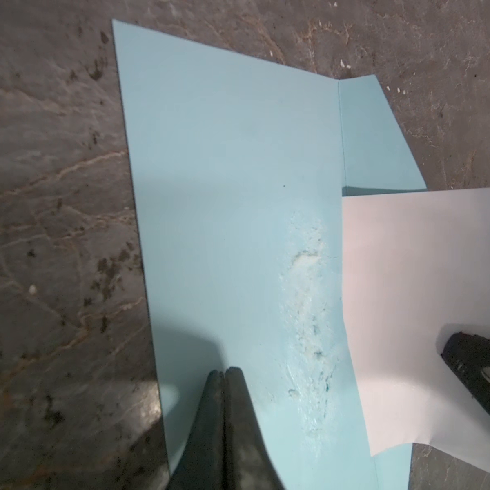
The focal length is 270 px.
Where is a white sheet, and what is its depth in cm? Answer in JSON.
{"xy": [431, 247], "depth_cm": 13.3}
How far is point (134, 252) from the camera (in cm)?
8.3
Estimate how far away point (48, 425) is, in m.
0.071
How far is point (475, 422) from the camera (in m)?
0.132
